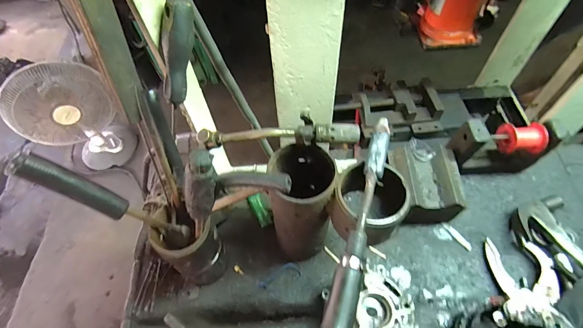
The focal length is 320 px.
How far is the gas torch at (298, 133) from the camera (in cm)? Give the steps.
Opposite edges: (197, 133), (359, 127)
Actual size ≈ 20.9 cm
Size in pixels = √((359 - 197)² + (133 - 127)²) = 162 px
Depth = focal length × actual size / size in pixels = 320 × 20.9 / 162 = 41.3 cm
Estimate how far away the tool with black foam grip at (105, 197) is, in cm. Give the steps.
Opposite edges: (4, 157), (190, 234)
Actual size ≈ 24.2 cm
Size in pixels = √((190 - 4)² + (234 - 157)²) = 201 px
Depth = focal length × actual size / size in pixels = 320 × 24.2 / 201 = 38.5 cm
